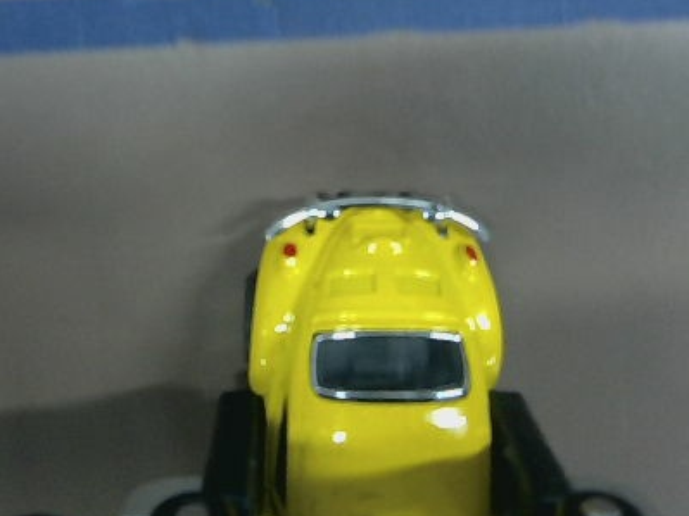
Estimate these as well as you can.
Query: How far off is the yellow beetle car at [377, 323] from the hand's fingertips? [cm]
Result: approx. 3.5 centimeters
